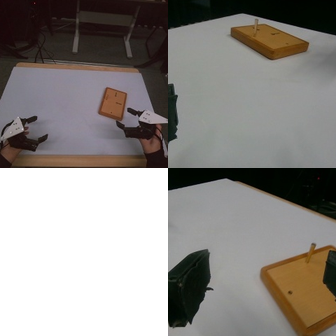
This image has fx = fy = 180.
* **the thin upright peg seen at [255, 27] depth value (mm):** 449
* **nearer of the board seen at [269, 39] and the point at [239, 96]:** point at [239, 96]
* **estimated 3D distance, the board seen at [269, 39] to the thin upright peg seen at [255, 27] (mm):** 60
